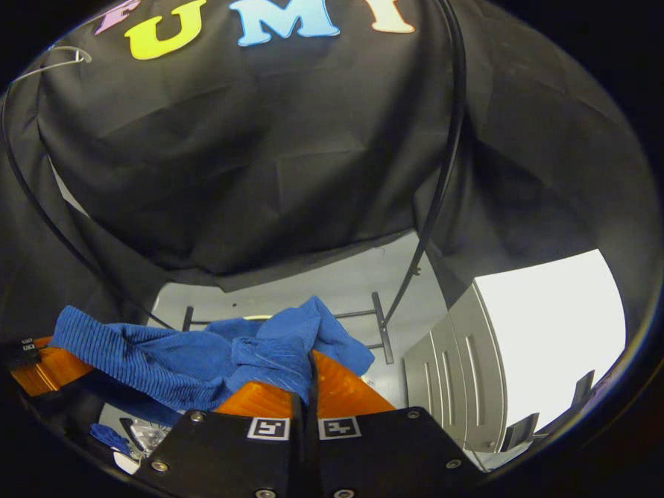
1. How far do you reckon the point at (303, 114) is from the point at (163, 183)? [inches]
About 20.8 inches.
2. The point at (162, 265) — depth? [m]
Close to 0.876 meters.
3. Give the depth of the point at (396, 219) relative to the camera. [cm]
The point at (396, 219) sits about 109.8 centimeters away.
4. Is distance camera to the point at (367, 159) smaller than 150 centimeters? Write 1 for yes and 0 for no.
1
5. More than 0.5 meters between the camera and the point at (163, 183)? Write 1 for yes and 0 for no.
1
